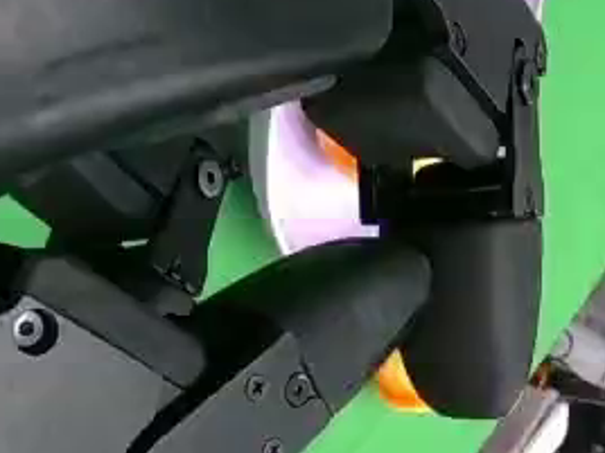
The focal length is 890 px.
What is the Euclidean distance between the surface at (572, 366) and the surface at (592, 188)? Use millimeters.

2194 millimeters.

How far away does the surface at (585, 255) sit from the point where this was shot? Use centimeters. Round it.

82 centimeters.

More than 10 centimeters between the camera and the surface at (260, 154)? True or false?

True.

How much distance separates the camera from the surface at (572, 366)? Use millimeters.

2787 millimeters.

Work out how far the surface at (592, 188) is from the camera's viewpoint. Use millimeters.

740 millimeters.

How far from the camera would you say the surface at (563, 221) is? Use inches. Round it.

28 inches.

